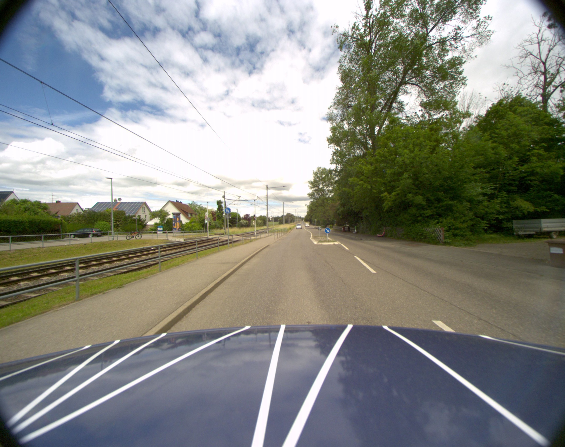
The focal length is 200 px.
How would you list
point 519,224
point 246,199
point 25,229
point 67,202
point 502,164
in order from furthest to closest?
point 67,202 > point 246,199 > point 25,229 > point 502,164 > point 519,224

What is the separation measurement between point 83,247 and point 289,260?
713 inches

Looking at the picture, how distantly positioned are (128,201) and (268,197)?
51.1 m

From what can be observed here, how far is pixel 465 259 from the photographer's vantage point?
8.99 metres

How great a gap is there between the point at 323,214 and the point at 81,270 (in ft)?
168

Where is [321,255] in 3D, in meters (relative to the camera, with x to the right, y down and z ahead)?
(1.91, 1.50, 9.92)

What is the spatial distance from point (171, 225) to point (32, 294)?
120 feet

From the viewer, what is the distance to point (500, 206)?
16.5m

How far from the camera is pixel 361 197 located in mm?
19083

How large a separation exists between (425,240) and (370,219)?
33.5 feet

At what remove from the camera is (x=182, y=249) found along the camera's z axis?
56.5 feet

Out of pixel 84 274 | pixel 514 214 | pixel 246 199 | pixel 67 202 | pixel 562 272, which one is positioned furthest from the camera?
pixel 67 202

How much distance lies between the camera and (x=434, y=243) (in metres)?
13.1

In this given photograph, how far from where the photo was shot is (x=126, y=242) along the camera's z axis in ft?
64.7

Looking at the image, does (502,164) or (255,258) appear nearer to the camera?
(255,258)

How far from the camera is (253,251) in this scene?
38.1 ft

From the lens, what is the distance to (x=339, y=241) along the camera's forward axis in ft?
56.7

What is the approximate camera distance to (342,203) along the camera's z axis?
105ft

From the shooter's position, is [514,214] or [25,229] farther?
[25,229]

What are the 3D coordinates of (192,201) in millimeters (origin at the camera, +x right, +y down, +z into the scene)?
(-34186, -9264, 74635)

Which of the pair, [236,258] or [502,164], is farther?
[502,164]

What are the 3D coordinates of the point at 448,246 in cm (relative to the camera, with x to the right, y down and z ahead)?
(1037, 129, 1249)

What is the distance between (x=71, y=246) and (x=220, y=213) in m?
40.9
